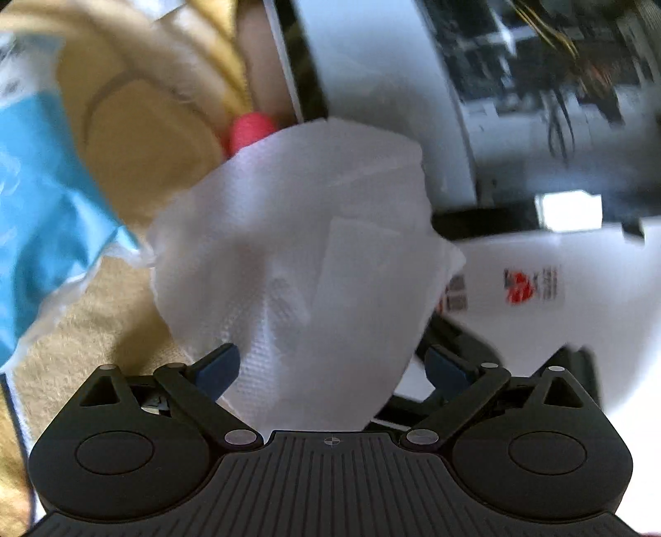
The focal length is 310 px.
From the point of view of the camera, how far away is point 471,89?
0.25 meters

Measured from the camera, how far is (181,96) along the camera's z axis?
0.406 ft

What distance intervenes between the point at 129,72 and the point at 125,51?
0.042 feet

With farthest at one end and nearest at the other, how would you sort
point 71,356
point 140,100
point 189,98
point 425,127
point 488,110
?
point 488,110
point 425,127
point 189,98
point 140,100
point 71,356

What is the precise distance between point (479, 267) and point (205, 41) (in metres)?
0.39

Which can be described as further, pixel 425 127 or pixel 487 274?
pixel 487 274

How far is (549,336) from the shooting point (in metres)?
0.37

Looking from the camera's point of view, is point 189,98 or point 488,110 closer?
point 189,98

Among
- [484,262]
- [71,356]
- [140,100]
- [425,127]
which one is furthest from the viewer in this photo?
[484,262]

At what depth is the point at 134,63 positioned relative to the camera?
96mm

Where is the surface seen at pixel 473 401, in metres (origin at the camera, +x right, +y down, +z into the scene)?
(0.039, 0.035, 0.072)

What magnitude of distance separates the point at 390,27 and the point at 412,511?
0.721 feet

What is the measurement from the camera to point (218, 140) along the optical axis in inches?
5.79

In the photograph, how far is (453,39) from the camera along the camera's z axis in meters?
0.23

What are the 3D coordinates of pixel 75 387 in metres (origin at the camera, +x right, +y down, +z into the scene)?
(-0.091, 0.041, 0.076)

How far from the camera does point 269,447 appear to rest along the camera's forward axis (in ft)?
0.19

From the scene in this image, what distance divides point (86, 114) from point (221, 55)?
97 mm

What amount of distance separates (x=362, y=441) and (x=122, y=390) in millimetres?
67

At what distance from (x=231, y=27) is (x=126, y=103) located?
10.3 cm

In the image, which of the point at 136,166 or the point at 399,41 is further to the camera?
the point at 399,41

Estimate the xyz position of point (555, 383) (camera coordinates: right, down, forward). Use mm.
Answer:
(69, 34, 72)

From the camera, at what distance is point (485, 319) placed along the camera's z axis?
400mm

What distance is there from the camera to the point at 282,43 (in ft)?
0.56
